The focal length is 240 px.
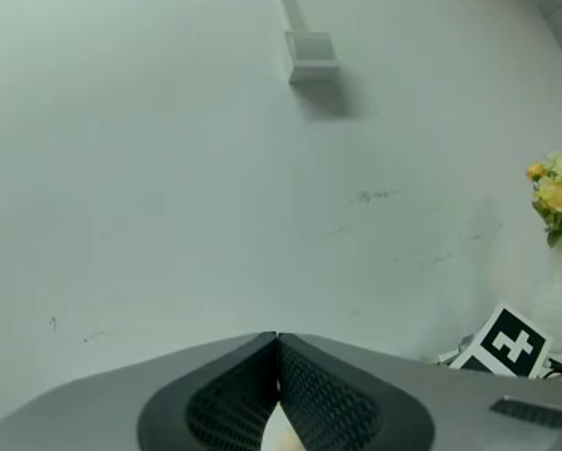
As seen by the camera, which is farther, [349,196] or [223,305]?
[349,196]

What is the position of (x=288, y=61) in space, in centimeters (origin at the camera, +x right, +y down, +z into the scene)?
(1.3, -26.3, 33.8)

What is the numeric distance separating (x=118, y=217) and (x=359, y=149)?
1.330 feet

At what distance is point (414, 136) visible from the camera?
0.420m

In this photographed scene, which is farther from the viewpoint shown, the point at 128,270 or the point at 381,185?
the point at 381,185

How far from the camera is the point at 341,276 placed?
1.265 ft

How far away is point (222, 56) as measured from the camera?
350mm

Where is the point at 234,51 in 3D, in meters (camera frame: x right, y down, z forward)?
(-0.079, -0.300, 0.354)

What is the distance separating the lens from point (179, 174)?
338mm

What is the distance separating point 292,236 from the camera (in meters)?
0.370

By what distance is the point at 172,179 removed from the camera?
0.336 metres

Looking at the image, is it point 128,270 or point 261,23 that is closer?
point 128,270

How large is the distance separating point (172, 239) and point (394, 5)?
71.4cm

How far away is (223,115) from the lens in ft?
1.152

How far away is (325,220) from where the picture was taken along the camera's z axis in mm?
381

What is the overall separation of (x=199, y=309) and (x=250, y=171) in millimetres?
225

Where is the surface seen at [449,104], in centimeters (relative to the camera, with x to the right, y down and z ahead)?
(38.5, -27.2, 44.5)

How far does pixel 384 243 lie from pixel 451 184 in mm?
212

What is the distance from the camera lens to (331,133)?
38.5 cm

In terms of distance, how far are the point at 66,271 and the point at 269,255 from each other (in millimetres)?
328

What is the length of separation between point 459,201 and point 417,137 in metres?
0.164
